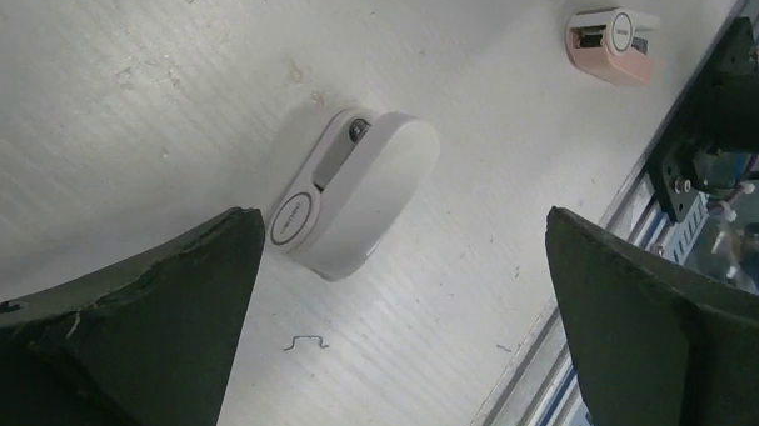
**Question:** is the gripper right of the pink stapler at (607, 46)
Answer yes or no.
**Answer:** No

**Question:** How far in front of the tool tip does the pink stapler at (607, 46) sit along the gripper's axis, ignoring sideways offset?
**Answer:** About 13.3 cm

